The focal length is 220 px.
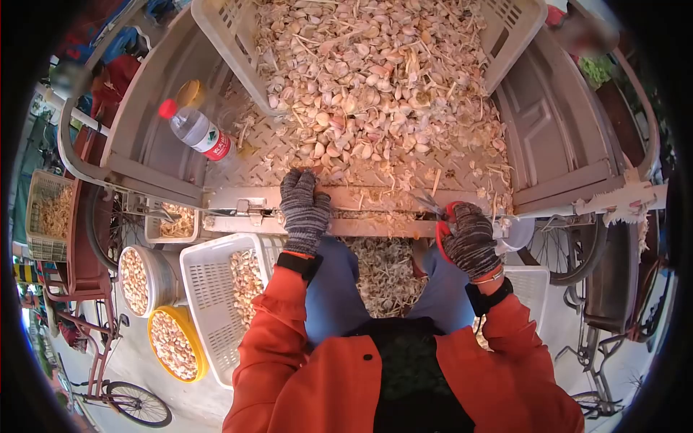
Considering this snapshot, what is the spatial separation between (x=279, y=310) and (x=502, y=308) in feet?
1.149

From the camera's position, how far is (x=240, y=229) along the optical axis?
45.0cm

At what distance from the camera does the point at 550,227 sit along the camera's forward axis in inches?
11.77

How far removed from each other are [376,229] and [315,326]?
236mm

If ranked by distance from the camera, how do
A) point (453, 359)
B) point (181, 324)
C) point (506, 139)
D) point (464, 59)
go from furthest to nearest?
point (181, 324) → point (506, 139) → point (464, 59) → point (453, 359)

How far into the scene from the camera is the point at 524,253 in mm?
800

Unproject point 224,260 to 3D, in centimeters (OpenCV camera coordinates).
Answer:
(-53.3, 17.4, 85.5)

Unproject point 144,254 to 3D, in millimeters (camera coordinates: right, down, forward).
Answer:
(-804, 133, 595)

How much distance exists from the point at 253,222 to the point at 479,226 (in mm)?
431

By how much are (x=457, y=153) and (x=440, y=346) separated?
381 millimetres

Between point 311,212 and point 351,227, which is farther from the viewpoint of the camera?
point 351,227

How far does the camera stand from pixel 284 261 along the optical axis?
0.343 m

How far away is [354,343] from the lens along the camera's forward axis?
28.2cm

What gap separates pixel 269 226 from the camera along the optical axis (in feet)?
1.453

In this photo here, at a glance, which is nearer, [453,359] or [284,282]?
[453,359]

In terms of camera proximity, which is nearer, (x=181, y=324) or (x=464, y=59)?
(x=464, y=59)

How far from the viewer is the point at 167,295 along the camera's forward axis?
0.673 meters

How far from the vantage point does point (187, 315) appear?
610mm

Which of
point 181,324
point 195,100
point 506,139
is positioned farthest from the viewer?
point 181,324

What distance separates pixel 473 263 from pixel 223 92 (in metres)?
0.702

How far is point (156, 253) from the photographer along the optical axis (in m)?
0.688

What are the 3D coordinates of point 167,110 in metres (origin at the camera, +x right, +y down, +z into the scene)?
(-0.287, -0.178, 0.234)

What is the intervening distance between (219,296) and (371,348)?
0.758 m
